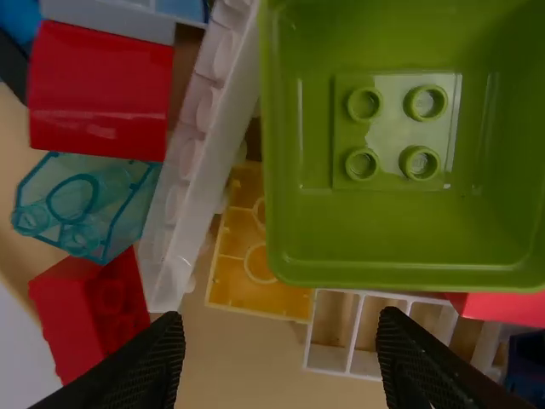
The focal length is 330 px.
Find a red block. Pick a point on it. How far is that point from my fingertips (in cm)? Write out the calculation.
Where the fingertips would meet: at (281, 328), depth: about 9.5 cm
Red block: at (99, 89), depth: about 8.9 cm
Forward = object depth - fingertip depth = 8.9 - 9.5 = -0.6 cm
Right of the fingertips: about -4.9 cm
Down from the fingertips: about -6.6 cm
Distance = sqrt(forward^2 + right^2 + down^2) = sqrt((-0.6)^2 + (-4.9)^2 + (-6.6)^2) = 8.2 cm
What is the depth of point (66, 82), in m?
0.087
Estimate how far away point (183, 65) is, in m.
0.109
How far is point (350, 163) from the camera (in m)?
0.092
